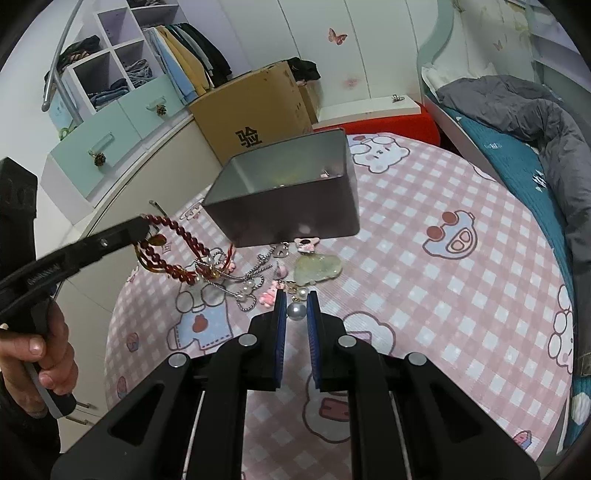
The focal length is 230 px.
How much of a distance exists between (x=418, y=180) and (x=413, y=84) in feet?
4.86

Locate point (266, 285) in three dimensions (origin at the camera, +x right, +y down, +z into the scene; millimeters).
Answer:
(-26, 41, 208)

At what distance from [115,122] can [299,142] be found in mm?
873

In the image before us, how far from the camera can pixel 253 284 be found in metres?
0.21

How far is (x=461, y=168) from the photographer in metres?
0.21

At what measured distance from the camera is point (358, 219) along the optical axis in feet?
0.69

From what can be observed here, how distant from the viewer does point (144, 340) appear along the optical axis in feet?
0.69

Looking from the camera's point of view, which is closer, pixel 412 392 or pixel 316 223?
pixel 412 392

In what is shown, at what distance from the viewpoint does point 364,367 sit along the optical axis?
0.06 m

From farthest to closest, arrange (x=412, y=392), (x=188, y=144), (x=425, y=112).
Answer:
1. (x=425, y=112)
2. (x=188, y=144)
3. (x=412, y=392)

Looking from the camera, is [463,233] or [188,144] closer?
[463,233]

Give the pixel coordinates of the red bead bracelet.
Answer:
(173, 254)

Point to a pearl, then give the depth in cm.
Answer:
(296,311), 12.6 cm

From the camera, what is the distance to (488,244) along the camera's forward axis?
0.489 ft

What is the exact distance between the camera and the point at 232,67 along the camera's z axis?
1127 millimetres

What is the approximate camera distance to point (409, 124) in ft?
3.49

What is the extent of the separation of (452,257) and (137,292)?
382 millimetres

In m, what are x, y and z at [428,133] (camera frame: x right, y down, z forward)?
(0.790, -0.633, 1.073)

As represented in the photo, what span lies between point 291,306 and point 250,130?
0.97m
